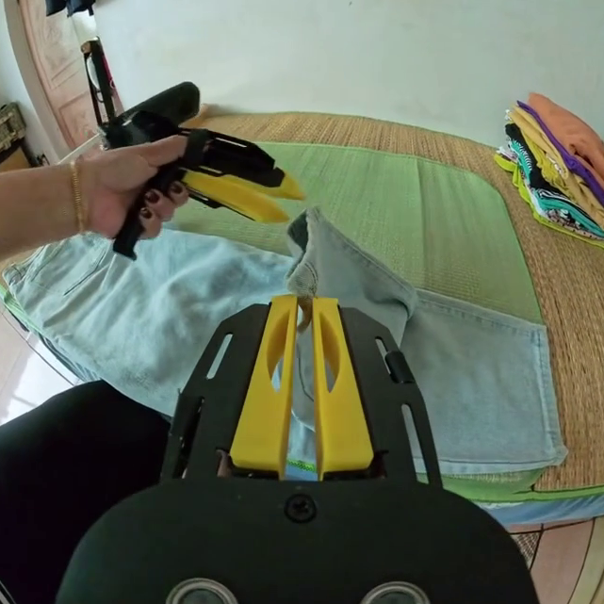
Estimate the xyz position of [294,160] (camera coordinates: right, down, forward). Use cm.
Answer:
(-2.2, -40.8, 70.5)

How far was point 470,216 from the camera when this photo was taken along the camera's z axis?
1.753 ft

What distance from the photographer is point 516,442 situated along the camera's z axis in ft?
0.844

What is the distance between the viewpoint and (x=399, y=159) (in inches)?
26.93

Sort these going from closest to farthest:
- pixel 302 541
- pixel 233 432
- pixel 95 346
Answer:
pixel 302 541
pixel 233 432
pixel 95 346

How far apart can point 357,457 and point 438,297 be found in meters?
0.403

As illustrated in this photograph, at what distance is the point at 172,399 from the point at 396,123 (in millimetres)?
1133

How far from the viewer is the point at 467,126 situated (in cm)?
78.2

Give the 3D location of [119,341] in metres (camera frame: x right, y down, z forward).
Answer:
(-0.292, 0.062, 0.361)

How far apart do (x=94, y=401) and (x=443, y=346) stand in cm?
50.0

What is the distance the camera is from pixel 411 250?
474 mm

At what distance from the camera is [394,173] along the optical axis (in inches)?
25.13

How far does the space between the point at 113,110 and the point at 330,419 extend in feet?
6.032

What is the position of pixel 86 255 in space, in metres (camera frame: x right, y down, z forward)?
(-0.532, -0.116, 0.520)

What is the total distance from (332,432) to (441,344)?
35.0 centimetres

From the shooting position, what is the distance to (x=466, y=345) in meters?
0.351

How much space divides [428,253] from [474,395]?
272mm

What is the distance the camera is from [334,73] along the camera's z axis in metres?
0.789

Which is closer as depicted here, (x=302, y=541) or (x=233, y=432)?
(x=302, y=541)

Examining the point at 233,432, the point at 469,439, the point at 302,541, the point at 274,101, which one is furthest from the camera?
the point at 274,101

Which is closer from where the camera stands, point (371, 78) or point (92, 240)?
point (92, 240)

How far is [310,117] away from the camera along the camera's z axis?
36.02 inches

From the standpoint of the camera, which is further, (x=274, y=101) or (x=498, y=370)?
(x=274, y=101)
